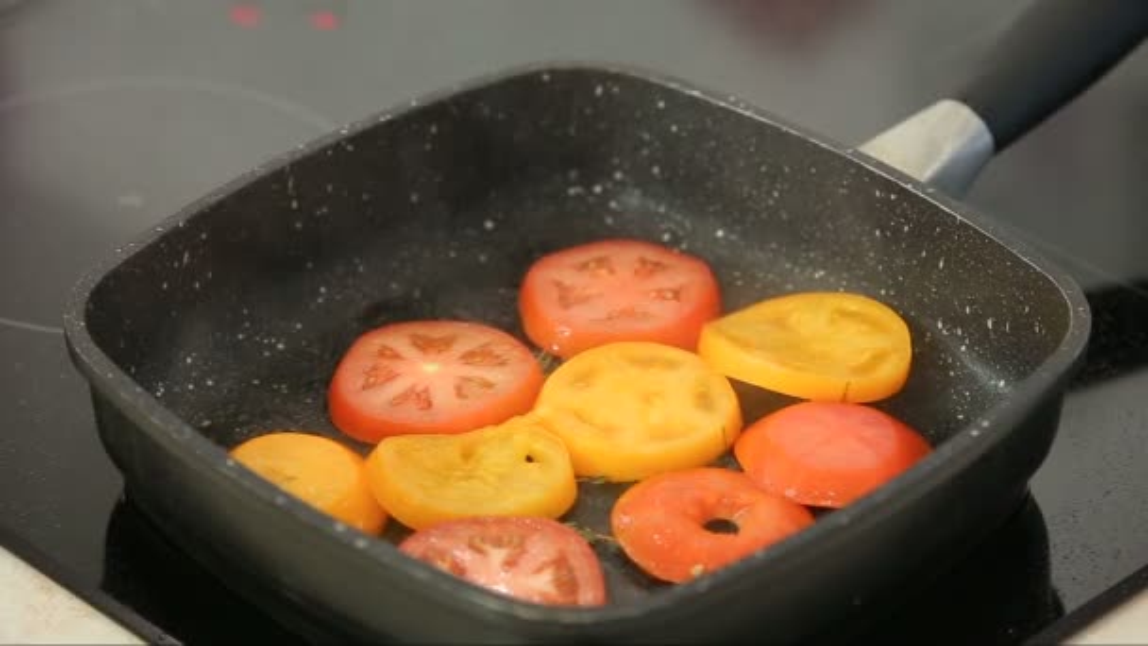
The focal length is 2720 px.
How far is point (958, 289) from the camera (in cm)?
93.3
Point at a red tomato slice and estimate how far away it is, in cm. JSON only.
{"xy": [431, 380], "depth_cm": 90.2}
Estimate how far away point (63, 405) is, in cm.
92.0
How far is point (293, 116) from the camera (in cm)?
110.9
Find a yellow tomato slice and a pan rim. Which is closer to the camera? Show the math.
Yellow tomato slice: pixel (812, 346), depth ≈ 92.3 cm
Pan rim: pixel (667, 597), depth ≈ 72.8 cm
Depths: 72.8 < 92.3
Closer to the camera: pan rim
